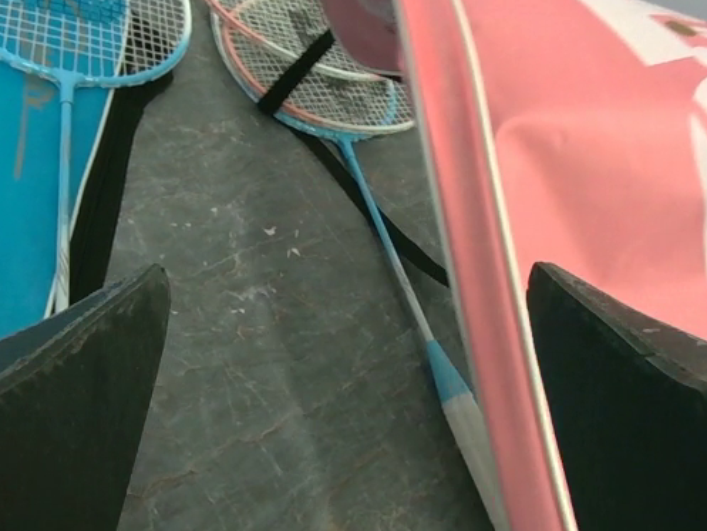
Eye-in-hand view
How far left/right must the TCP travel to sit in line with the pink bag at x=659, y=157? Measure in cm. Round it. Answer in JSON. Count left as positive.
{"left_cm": -10}

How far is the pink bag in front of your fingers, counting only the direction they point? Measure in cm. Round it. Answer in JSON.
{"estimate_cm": 5}

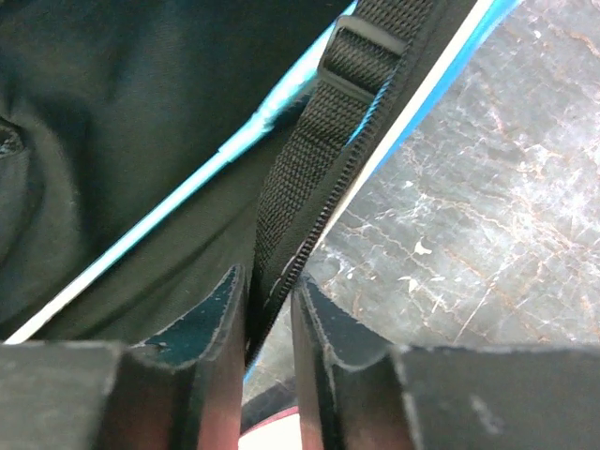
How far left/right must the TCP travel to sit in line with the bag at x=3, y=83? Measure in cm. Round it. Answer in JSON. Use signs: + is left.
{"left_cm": 12}

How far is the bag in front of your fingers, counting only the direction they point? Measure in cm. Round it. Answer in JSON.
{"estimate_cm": 8}

